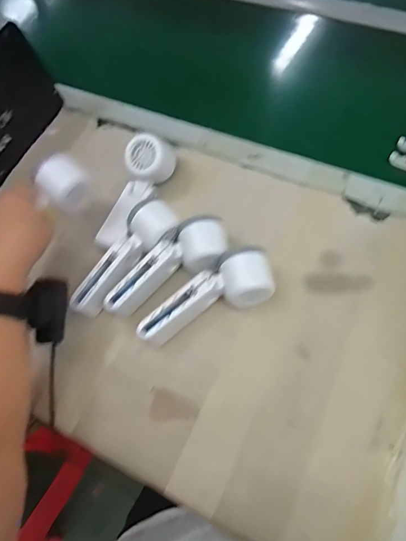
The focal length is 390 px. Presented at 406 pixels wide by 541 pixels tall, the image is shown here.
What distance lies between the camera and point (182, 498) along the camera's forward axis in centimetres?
39.7

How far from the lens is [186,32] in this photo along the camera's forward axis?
1.24 m

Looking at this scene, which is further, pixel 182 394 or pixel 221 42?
pixel 221 42

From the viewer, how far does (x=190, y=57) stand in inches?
51.89

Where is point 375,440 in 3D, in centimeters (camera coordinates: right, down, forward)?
(17.5, 17.3, 38.6)

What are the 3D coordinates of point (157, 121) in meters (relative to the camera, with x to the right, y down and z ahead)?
(-0.069, -0.230, 0.612)

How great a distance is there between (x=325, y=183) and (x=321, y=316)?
7.43 inches

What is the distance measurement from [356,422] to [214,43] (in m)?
1.29

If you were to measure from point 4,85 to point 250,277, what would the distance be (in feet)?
1.38

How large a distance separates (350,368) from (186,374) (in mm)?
181

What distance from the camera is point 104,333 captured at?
481 millimetres

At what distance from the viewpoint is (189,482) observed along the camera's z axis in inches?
15.78

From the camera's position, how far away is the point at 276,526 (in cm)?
36.8

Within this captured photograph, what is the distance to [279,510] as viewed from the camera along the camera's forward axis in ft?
1.23

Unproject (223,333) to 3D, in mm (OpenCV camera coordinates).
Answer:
(25, 73, 451)

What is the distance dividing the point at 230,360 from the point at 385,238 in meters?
0.24

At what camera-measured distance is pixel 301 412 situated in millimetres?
405

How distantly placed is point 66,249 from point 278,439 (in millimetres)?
362

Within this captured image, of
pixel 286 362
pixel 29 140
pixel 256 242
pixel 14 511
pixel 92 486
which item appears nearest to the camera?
pixel 14 511

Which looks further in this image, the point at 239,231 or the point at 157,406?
the point at 239,231

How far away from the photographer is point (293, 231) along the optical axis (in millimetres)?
497

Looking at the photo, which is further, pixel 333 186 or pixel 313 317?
pixel 333 186

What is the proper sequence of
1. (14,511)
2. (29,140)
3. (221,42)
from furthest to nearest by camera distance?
1. (221,42)
2. (29,140)
3. (14,511)
